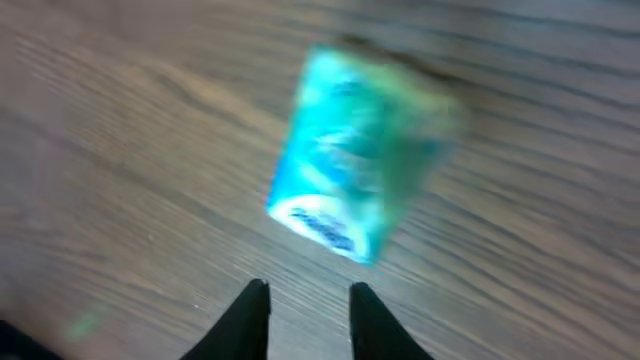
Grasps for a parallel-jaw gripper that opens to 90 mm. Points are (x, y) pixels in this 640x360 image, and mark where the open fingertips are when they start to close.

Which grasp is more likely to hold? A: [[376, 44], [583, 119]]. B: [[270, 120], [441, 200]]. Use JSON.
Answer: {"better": "B", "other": "finger_hits_object"}

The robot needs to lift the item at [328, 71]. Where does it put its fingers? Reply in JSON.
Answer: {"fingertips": [[278, 112], [442, 193]]}

